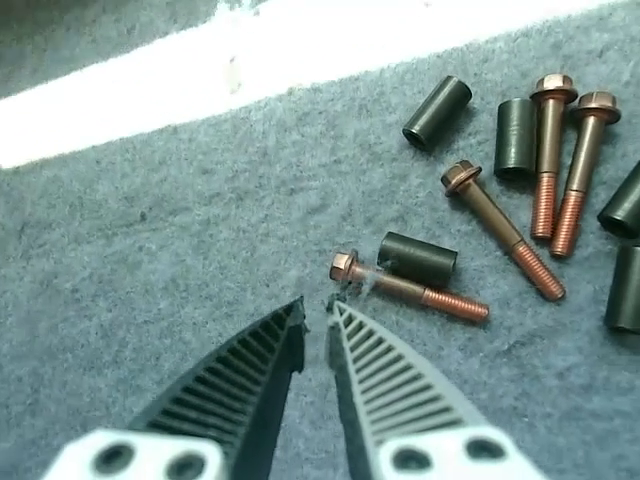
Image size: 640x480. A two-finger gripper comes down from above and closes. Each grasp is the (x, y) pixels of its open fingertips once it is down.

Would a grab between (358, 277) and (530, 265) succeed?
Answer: No

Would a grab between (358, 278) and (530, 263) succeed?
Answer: No

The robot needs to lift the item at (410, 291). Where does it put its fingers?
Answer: [[385, 324], [430, 215]]

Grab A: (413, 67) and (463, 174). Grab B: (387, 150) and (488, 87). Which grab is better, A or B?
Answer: B

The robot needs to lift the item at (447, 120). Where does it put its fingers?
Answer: [[406, 98], [468, 140]]

